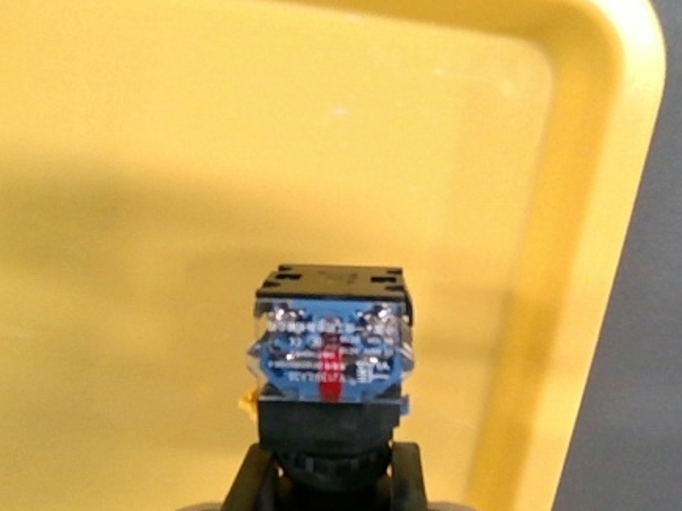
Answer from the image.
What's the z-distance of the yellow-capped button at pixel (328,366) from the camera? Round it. That's 5 inches.
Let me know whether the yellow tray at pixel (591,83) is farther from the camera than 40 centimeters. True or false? false
